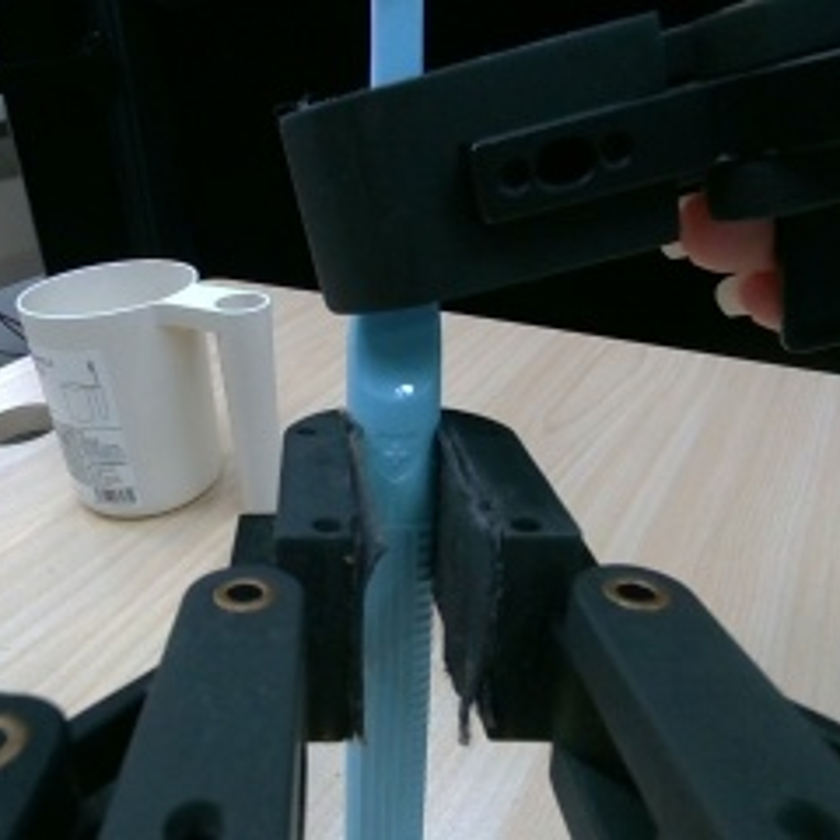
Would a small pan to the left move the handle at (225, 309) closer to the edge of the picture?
no
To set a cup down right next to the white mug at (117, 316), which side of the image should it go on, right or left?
left
